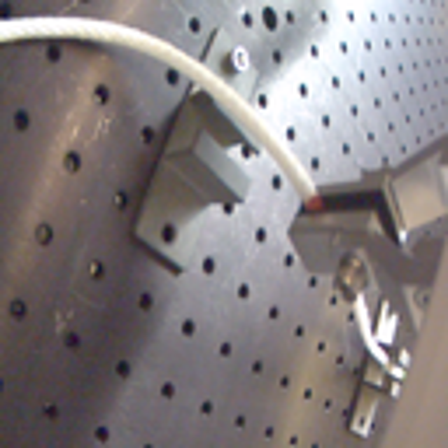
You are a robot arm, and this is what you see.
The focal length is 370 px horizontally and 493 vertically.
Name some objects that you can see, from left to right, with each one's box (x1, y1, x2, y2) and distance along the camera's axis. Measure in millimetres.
white cable: [0, 18, 315, 203], 117 mm
gray metal bracket: [136, 32, 259, 270], 151 mm
gray metal block: [164, 133, 248, 203], 146 mm
silver screw: [231, 46, 252, 74], 180 mm

